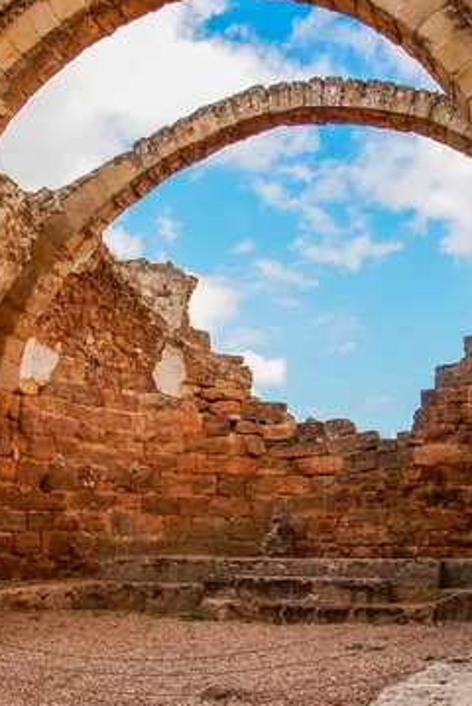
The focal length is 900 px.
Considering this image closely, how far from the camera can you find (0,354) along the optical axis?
8.69m

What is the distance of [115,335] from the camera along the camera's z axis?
33.7 feet

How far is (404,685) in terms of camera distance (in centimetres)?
268

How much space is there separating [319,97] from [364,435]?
3.71 metres

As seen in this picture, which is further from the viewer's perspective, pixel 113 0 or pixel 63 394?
pixel 63 394

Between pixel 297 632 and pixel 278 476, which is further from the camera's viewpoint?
pixel 278 476

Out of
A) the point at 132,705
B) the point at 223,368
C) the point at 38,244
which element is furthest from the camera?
the point at 223,368

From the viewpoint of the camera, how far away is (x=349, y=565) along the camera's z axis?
7.50 metres

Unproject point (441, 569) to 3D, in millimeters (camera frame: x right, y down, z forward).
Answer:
(1649, 1740, 7203)

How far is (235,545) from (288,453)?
1.23 metres

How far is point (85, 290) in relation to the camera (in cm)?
994

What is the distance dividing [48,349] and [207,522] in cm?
267

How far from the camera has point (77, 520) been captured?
30.5 ft

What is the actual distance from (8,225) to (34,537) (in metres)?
3.10

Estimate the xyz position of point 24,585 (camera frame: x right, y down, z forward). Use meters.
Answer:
(-1.90, 2.09, 7.95)

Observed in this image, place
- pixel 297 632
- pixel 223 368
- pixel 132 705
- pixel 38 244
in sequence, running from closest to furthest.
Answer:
1. pixel 132 705
2. pixel 297 632
3. pixel 38 244
4. pixel 223 368

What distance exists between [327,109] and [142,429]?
13.2 feet

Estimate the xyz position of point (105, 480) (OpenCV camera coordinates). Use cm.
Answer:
(-143, 140, 970)

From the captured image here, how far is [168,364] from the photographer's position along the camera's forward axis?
10.5m

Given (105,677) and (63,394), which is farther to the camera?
(63,394)

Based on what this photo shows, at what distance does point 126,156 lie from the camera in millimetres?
9384

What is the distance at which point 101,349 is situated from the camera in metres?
10.1

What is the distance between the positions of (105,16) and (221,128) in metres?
2.68
